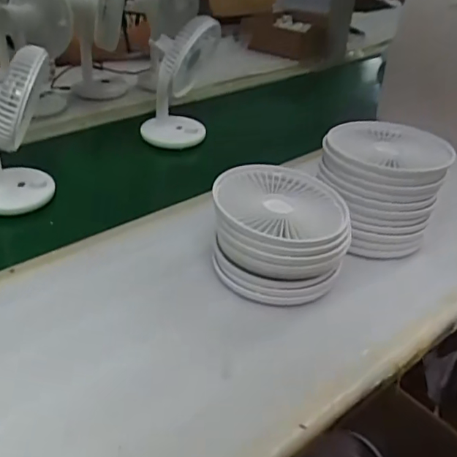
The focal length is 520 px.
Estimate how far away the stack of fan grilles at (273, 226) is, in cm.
53.7
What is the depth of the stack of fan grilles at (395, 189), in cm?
61.0
